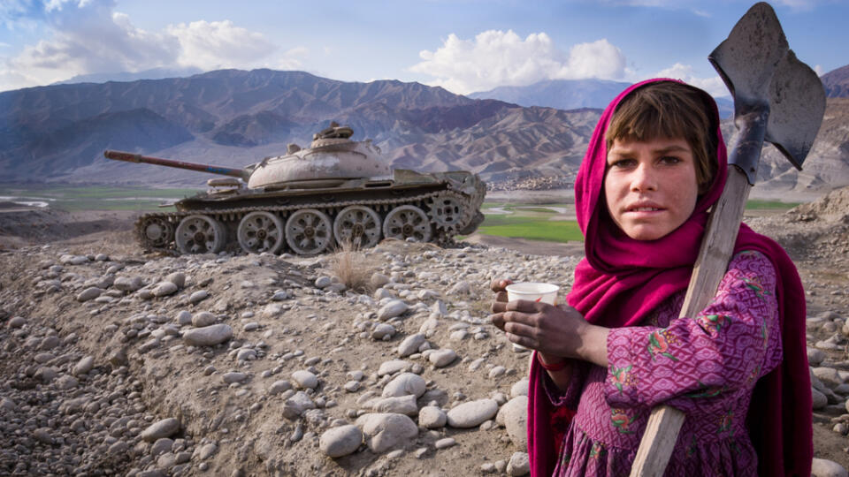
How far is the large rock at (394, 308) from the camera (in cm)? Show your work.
Edges: (377, 314), (408, 305)
True size: about 25.8 cm
Apparent size = sqrt((408 - 377)^2 + (314 - 305)^2) = 32 px
Focal length: about 480 px
Depth = focal length * true size / apparent size = 480 * 25.8 / 32 = 387.0 cm
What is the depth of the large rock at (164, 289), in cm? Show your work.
Edges: (151, 292), (177, 285)
True size: about 27.8 cm
Apparent size = sqrt((177 - 151)^2 + (292 - 285)^2) = 27 px
Depth = focal length * true size / apparent size = 480 * 27.8 / 27 = 494.2 cm
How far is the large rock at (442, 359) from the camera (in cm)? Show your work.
Edges: (428, 361), (457, 355)
True size: about 18.9 cm
Apparent size = sqrt((457 - 428)^2 + (361 - 355)^2) = 30 px
Depth = focal length * true size / apparent size = 480 * 18.9 / 30 = 302.4 cm
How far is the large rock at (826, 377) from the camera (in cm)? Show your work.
Edges: (813, 367), (838, 386)
True size: about 17.6 cm
Apparent size = sqrt((838 - 813)^2 + (386 - 367)^2) = 31 px
Depth = focal length * true size / apparent size = 480 * 17.6 / 31 = 272.5 cm
